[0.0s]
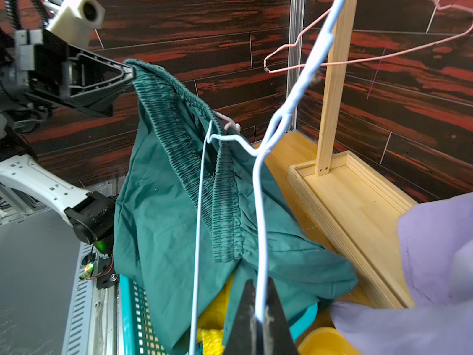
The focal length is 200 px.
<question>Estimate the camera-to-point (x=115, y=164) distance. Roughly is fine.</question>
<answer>760 mm</answer>
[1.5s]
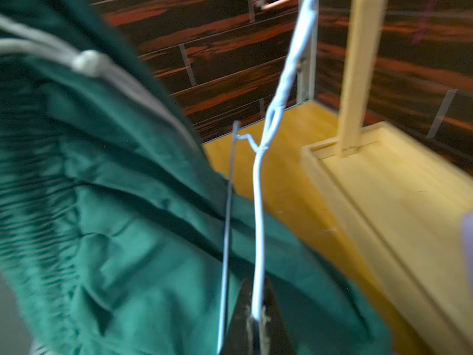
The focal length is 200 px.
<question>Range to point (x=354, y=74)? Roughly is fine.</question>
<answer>368 mm</answer>
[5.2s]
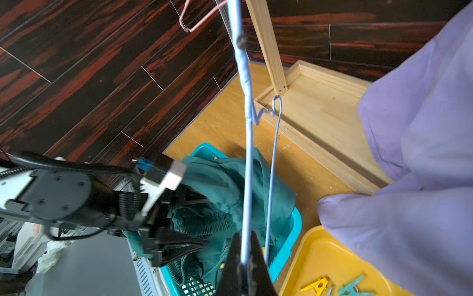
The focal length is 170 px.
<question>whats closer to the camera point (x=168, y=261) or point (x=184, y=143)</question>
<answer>point (x=168, y=261)</answer>
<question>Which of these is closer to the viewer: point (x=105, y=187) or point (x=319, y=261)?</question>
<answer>point (x=105, y=187)</answer>
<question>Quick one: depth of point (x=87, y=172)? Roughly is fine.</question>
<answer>214 mm</answer>
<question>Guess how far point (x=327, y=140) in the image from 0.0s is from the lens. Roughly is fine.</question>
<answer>573 mm</answer>
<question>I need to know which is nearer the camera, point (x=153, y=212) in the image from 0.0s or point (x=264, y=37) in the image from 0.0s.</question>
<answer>point (x=153, y=212) in the image from 0.0s</answer>
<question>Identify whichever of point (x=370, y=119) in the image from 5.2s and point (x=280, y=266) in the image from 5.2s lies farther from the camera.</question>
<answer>point (x=370, y=119) in the image from 5.2s</answer>
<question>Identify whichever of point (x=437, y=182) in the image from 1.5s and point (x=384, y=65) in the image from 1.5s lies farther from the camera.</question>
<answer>point (x=384, y=65) in the image from 1.5s</answer>
